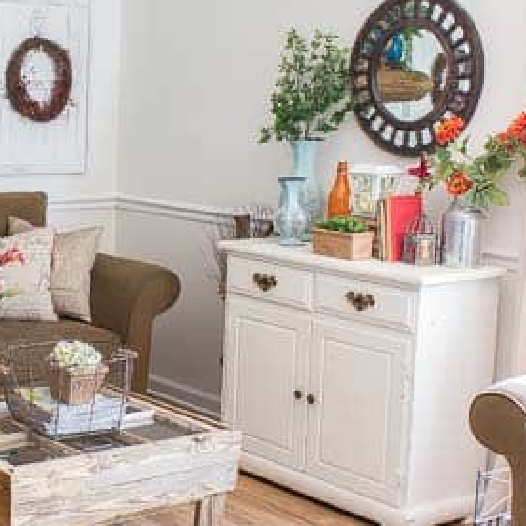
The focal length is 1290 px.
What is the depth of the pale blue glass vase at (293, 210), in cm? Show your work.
Opposite edges: (292, 175), (291, 244)
Real size: about 24.8 cm
Size in pixels = sqrt((292 - 291)^2 + (244 - 175)^2) = 69 px
Distance = focal length * real size / size in pixels = 1290 * 24.8 / 69 = 463.7 cm
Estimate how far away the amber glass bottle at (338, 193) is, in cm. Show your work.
Opposite edges: (338, 161), (338, 218)
Real size: about 19.9 cm
Size in pixels = 218 - 161 = 57 px
Distance = focal length * real size / size in pixels = 1290 * 19.9 / 57 = 450.4 cm
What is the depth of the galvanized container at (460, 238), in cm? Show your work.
Opposite edges: (465, 203), (460, 267)
Real size: about 20.7 cm
Size in pixels = sqrt((465 - 460)^2 + (267 - 203)^2) = 64 px
Distance = focal length * real size / size in pixels = 1290 * 20.7 / 64 = 417.2 cm
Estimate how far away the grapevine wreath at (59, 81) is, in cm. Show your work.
Opposite edges: (40, 36), (40, 123)
Real size: about 37.8 cm
Size in pixels = 123 - 36 = 87 px
Distance = focal length * real size / size in pixels = 1290 * 37.8 / 87 = 560.5 cm
